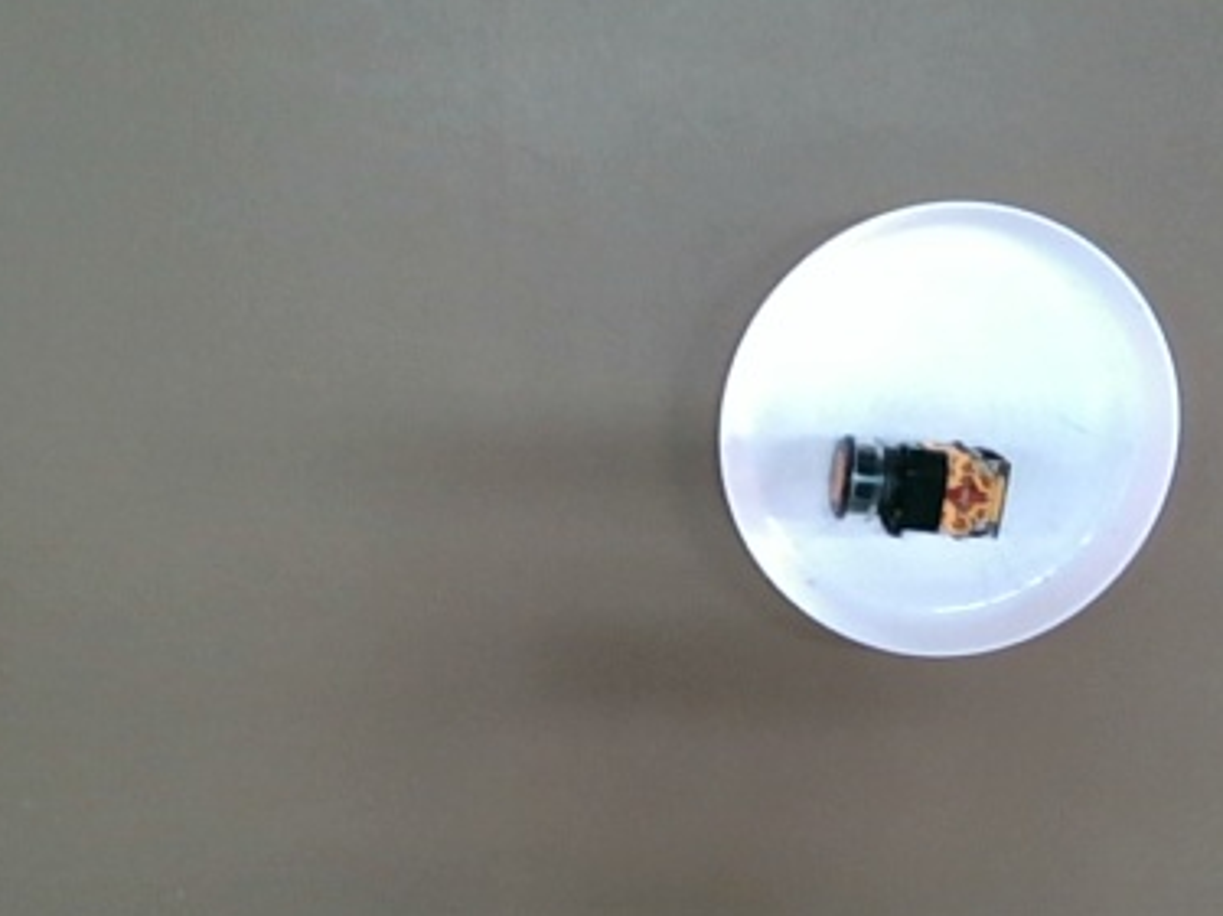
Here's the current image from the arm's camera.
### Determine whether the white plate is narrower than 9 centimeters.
No.

